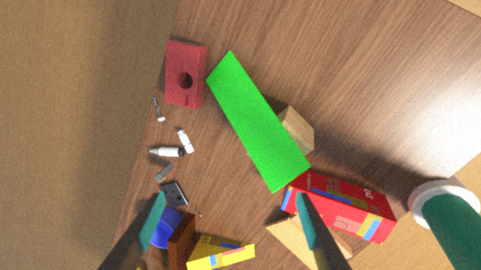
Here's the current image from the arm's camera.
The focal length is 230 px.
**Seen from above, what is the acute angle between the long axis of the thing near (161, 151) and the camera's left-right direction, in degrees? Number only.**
5

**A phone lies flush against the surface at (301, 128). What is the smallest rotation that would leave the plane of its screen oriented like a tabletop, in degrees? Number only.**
90

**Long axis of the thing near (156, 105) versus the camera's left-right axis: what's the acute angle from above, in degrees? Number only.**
76

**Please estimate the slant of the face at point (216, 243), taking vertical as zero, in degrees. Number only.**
0

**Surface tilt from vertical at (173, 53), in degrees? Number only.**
90

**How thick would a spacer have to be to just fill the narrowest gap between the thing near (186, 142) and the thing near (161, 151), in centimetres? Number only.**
0.7

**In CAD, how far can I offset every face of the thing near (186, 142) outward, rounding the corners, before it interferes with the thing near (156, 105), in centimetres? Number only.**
3.5

